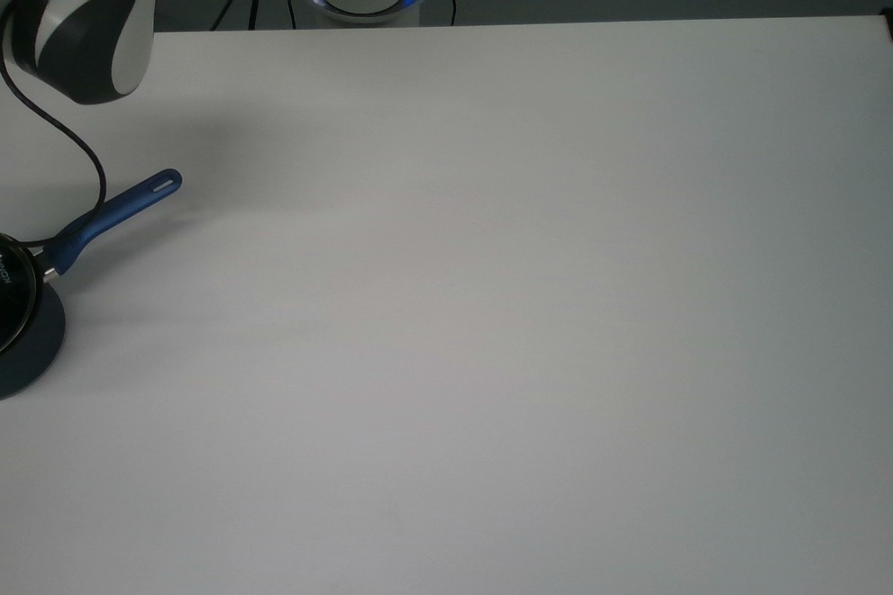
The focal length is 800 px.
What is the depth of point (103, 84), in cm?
65.5
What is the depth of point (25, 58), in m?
0.650
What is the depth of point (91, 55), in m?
0.635
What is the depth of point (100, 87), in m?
0.659
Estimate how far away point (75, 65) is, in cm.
63.4
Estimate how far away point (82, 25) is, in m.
0.628
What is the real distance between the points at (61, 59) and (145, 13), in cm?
7.8
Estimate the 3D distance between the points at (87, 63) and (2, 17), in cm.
7.3
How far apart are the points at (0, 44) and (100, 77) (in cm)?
8.5
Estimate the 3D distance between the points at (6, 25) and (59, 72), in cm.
5.2
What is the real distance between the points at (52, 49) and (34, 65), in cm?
3.1
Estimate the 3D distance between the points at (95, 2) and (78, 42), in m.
0.034
